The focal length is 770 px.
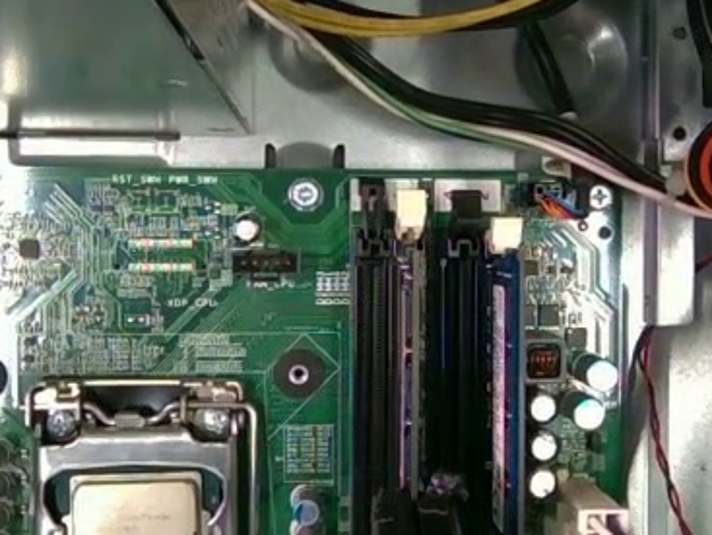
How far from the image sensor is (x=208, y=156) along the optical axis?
19.2 cm

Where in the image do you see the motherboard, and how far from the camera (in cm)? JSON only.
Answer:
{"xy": [177, 274], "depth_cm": 18.6}

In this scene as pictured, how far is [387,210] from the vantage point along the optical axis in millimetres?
186

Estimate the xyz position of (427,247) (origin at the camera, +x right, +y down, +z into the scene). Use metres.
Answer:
(0.017, -0.005, 0.183)

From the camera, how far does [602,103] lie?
0.658ft

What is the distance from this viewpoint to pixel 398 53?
0.196 metres

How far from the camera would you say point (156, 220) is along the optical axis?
185 millimetres

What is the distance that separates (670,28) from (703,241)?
58mm

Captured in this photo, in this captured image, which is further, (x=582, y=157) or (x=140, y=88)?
(x=582, y=157)

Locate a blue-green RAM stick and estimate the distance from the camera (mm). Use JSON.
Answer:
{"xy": [511, 392], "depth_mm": 170}

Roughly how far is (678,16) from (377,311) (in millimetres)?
110

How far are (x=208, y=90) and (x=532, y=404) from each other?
0.106 metres

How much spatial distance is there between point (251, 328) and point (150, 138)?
0.053 metres

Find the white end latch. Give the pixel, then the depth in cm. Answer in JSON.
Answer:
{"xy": [412, 208], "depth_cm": 18.1}

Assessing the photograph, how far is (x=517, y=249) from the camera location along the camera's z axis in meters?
0.171

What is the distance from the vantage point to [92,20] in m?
0.081

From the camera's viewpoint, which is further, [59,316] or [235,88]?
[59,316]

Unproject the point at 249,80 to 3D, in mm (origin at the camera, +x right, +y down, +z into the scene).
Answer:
(-25, -45, 182)

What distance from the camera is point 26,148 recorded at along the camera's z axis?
18.6 cm
